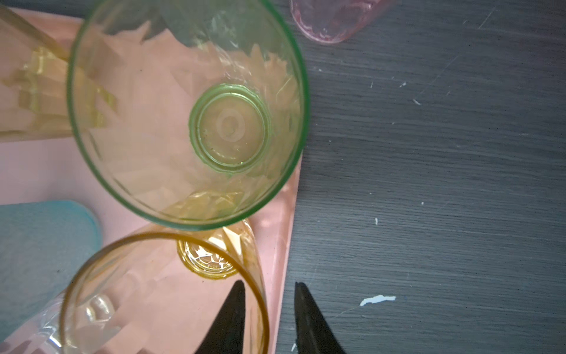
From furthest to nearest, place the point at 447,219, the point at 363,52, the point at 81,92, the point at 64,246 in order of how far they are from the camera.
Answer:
the point at 447,219, the point at 363,52, the point at 64,246, the point at 81,92

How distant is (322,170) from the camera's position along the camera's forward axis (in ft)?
0.553

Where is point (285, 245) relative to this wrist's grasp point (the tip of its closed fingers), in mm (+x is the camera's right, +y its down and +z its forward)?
(13, 3, 74)

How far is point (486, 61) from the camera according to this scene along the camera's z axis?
16.0 centimetres

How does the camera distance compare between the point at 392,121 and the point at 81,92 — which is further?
the point at 392,121

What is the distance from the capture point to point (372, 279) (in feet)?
0.602

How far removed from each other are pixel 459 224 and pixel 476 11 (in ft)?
0.533

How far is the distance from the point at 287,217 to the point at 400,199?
10.2 cm

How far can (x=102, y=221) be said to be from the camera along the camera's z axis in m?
0.166

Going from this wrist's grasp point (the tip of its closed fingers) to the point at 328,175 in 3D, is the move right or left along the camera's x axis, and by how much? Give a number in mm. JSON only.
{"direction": "right", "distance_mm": 51}

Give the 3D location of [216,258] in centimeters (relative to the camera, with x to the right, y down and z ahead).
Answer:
(-4.6, 6.3, 16.9)

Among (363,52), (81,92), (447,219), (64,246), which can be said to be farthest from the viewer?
(447,219)

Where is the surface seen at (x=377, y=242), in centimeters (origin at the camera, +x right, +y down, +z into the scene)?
(9.7, 5.4, 17.9)

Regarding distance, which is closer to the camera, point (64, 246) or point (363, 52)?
point (64, 246)

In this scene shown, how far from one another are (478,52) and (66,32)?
0.317m

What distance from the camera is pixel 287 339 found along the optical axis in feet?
0.623

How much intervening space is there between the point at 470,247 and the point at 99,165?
0.277 metres

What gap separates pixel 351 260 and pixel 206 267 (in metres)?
0.130

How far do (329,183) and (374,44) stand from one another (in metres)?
0.109

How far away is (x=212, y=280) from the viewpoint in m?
0.175

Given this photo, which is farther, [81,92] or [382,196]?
[382,196]

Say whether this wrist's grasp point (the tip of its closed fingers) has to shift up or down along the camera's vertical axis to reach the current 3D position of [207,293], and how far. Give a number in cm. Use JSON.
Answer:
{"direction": "down", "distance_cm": 4.5}

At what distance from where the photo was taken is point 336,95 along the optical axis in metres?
0.160

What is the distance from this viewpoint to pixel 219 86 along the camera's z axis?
0.153m

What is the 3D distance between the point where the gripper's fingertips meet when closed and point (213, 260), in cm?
9.0

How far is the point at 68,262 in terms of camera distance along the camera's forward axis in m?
0.135

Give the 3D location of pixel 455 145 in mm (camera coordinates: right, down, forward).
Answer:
(158, -27, 168)
